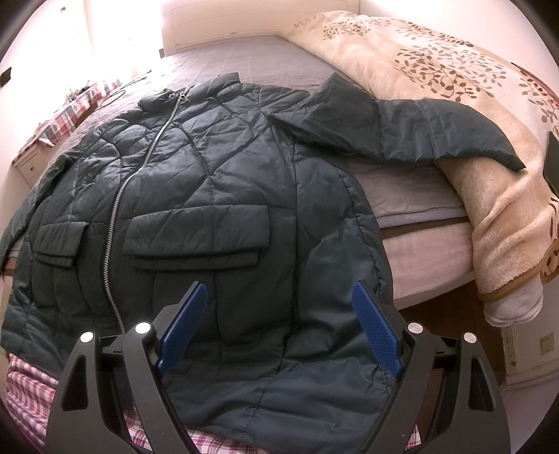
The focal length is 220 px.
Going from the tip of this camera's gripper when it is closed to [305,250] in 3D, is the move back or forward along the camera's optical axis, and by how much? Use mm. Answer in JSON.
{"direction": "forward", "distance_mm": 60}

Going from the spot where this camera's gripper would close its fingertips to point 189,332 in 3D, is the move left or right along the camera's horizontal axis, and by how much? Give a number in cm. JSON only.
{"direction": "left", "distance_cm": 4.1}

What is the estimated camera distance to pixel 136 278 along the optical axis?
0.581ft

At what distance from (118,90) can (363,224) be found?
1246 mm

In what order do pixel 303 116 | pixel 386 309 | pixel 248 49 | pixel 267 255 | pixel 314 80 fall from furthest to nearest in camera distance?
pixel 248 49, pixel 314 80, pixel 303 116, pixel 267 255, pixel 386 309

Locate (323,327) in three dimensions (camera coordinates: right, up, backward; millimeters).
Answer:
(38, -81, -160)

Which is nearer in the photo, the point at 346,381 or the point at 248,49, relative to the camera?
the point at 346,381

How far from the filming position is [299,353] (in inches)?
6.17

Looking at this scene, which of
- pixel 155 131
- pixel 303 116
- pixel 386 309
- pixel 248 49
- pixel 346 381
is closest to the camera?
pixel 386 309

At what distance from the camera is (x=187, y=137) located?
294 millimetres

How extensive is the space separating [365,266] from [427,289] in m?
0.12

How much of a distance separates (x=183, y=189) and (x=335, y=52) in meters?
0.77

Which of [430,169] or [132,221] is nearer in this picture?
[132,221]

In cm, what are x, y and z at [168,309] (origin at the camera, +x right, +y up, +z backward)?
(-4.8, -3.6, -8.2)

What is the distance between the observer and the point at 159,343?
0.06 m

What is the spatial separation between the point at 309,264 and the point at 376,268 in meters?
0.06

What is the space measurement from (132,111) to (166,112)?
11.1 centimetres

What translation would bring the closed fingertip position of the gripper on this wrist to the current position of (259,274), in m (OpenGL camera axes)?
(-0.016, -0.002, -0.050)

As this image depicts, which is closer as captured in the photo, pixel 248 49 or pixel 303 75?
pixel 303 75

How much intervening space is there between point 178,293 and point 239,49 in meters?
1.30

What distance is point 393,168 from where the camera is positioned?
0.28m

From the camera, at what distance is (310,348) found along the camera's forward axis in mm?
155

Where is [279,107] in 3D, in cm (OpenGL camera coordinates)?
(0.3, 20.7, -32.4)

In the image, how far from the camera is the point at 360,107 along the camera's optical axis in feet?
0.94

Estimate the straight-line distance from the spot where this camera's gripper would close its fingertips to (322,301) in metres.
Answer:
0.06

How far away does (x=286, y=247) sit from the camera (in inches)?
7.35

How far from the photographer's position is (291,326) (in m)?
0.17
